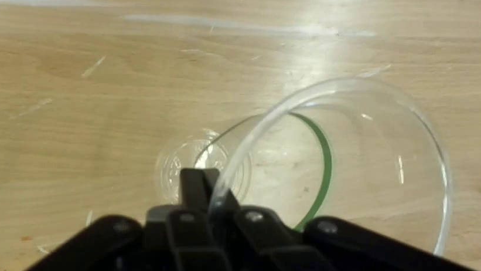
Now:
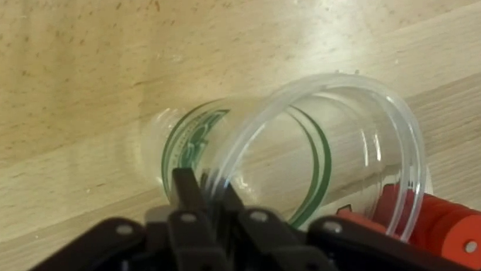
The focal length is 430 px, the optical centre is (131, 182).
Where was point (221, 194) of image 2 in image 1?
moved
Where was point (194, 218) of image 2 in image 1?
on the gripper
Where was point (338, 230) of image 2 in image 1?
on the gripper
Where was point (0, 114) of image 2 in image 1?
out of view
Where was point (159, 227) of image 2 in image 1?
on the gripper
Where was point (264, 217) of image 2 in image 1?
on the gripper
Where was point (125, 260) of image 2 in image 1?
on the gripper
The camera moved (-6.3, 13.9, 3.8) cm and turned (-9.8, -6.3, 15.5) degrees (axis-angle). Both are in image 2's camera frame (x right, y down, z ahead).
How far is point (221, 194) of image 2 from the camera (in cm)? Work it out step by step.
In image 1: it moved, so can't triangulate
Depth by eye ≈ 14.8 cm
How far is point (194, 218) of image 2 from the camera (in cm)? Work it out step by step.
In image 1: it moves with the camera, so can't triangulate
Depth by eye ≈ 12.5 cm
